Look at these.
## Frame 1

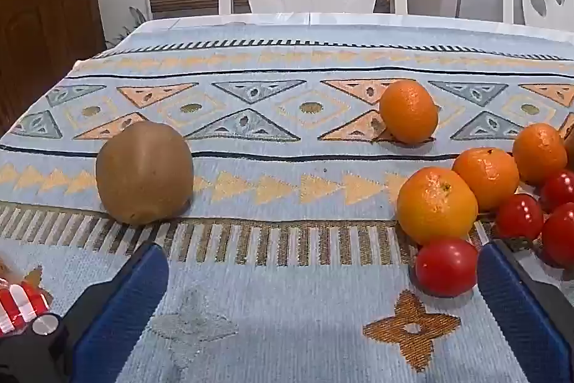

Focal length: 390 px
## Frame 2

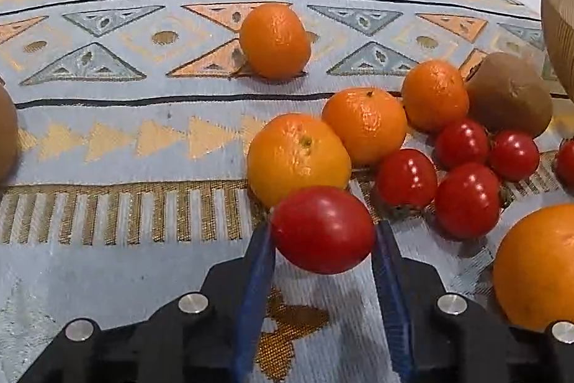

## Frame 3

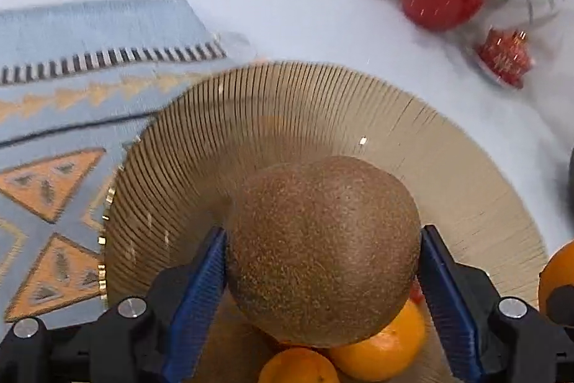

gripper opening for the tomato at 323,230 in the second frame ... 3.1 cm
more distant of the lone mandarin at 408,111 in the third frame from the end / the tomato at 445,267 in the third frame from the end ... the lone mandarin
